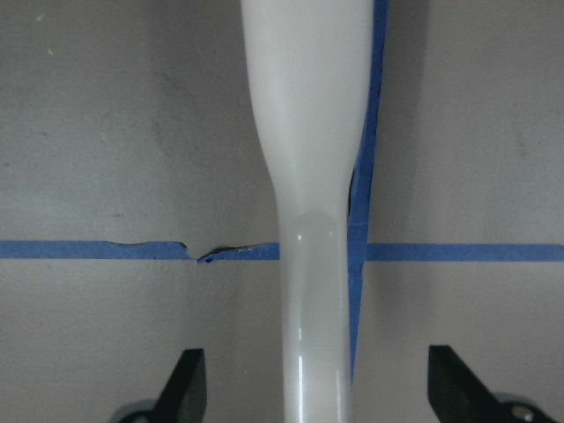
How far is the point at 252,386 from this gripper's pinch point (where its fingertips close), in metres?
0.09

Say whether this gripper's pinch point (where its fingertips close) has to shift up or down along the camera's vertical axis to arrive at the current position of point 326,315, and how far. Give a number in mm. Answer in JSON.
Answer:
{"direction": "up", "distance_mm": 24}

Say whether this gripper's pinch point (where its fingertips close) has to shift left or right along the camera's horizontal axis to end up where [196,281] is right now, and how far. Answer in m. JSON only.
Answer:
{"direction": "left", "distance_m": 0.056}

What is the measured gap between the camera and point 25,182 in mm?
189

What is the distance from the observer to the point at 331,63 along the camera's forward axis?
0.12 meters

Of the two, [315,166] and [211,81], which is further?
[211,81]

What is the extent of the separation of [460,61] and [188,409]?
167mm

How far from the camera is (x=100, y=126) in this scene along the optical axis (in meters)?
0.18

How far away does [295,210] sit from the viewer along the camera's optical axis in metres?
0.13

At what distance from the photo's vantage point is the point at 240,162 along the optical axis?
0.611 ft

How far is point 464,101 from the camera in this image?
177 millimetres

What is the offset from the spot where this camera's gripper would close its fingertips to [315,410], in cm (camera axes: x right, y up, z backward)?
(-0.2, -0.7, 2.6)

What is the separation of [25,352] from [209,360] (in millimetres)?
101

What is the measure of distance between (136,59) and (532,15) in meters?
0.16

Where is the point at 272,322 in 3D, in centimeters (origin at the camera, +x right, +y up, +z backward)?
(-0.6, -5.9, -21.9)

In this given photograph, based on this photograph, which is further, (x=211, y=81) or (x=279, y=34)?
(x=211, y=81)

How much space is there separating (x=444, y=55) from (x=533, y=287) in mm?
130

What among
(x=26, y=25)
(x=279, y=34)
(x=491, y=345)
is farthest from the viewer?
(x=491, y=345)

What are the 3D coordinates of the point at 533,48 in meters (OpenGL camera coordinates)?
(0.104, 0.069, -0.169)

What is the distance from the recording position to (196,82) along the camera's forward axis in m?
0.17

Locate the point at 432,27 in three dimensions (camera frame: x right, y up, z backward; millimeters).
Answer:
(60, 75, -165)

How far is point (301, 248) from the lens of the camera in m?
0.13

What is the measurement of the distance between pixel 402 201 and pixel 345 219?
69 mm

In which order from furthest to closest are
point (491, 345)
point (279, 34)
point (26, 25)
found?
point (491, 345) → point (26, 25) → point (279, 34)

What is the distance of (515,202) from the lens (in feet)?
0.64

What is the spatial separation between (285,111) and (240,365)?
0.16 metres

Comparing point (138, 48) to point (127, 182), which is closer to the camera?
point (138, 48)
